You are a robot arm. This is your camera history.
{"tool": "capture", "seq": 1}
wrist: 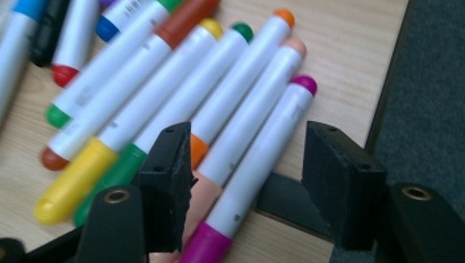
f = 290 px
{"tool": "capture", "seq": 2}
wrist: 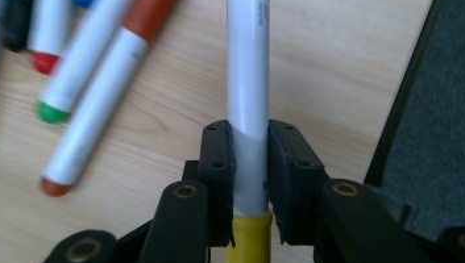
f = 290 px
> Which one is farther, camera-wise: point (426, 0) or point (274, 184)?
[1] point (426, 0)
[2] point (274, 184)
[1] point (426, 0)
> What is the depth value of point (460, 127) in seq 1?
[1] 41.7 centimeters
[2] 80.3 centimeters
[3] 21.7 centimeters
[2] 80.3 centimeters
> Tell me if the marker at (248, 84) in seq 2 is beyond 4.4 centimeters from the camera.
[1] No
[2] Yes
[2] Yes
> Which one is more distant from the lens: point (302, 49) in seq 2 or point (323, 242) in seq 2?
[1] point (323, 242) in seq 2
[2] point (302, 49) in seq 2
[2] point (302, 49) in seq 2
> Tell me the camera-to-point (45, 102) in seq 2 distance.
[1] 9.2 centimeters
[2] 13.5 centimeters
[2] 13.5 centimeters
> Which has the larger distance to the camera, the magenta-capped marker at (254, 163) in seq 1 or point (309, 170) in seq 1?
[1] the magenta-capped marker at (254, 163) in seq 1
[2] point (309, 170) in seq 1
[1] the magenta-capped marker at (254, 163) in seq 1
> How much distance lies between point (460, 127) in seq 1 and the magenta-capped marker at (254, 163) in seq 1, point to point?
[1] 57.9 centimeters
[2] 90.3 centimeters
[2] 90.3 centimeters
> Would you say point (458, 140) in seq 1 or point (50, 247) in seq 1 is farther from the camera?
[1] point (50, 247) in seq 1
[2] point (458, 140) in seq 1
[2] point (458, 140) in seq 1
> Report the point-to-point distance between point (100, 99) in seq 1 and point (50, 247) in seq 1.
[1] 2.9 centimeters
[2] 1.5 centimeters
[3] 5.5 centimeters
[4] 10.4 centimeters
[4] 10.4 centimeters
